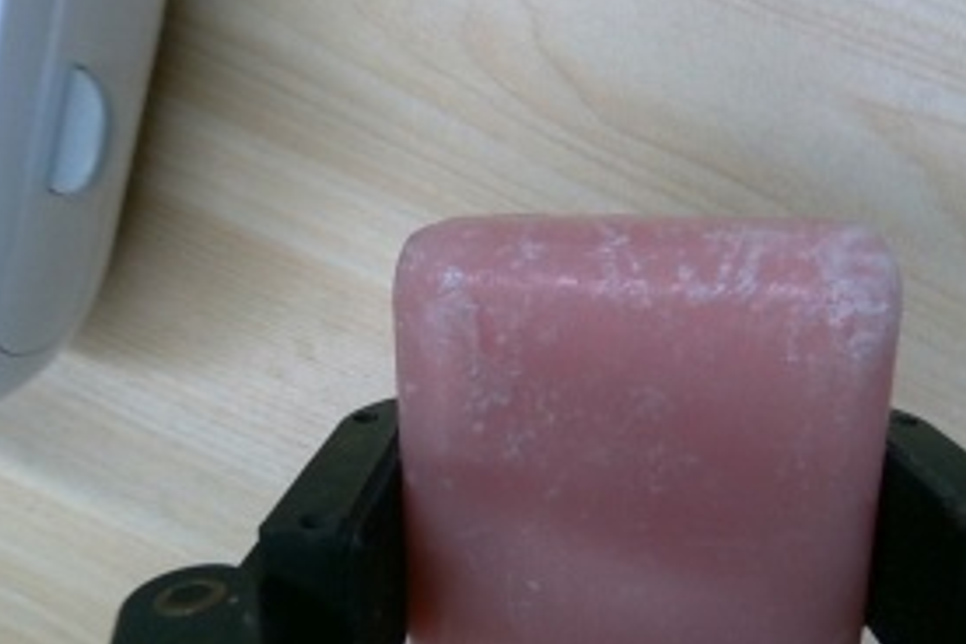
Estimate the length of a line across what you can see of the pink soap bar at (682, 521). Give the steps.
Physical span ≈ 4.7 cm
Endpoints: (407, 521), (873, 521)
Apparent span = 873 - 407 = 466 px
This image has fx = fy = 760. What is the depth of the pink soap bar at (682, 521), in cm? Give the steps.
Distance = focal length * physical span / apparent span = 760 * 4.7 / 466 = 7.7 cm
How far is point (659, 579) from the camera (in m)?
0.075
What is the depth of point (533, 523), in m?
0.075
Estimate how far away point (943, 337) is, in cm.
15.2
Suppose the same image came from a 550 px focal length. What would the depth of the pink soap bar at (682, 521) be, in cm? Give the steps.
Distance = focal length * physical span / apparent span = 550 * 4.7 / 466 = 5.5 cm
